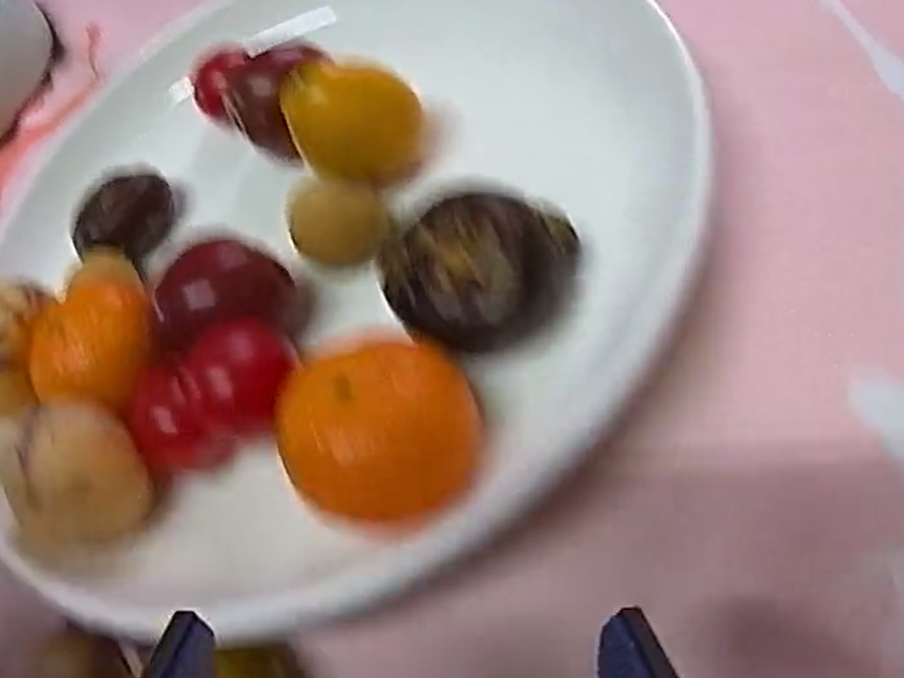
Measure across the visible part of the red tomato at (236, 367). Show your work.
Actual span ≈ 2.9 cm
Edge pixels: (213, 430), (255, 319)
Span in pixels = √((255 - 213)² + (430 - 319)²) = 119 px
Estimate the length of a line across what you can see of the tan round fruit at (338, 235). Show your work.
Actual span ≈ 2.5 cm
Edge pixels: (338, 179), (338, 267)
Span in pixels = 267 - 179 = 88 px
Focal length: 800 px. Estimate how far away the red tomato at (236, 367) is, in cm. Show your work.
Distance = focal length × actual span / span in pixels = 800 × 2.9 / 119 = 19.5 cm
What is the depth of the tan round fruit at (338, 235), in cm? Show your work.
Distance = focal length × actual span / span in pixels = 800 × 2.5 / 88 = 22.7 cm
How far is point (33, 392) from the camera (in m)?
0.23
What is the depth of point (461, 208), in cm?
19.0
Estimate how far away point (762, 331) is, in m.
0.18
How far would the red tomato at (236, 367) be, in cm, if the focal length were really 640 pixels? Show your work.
Distance = focal length × actual span / span in pixels = 640 × 2.9 / 119 = 15.6 cm
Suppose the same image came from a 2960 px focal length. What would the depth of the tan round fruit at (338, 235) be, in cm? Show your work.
Distance = focal length × actual span / span in pixels = 2960 × 2.5 / 88 = 84.1 cm
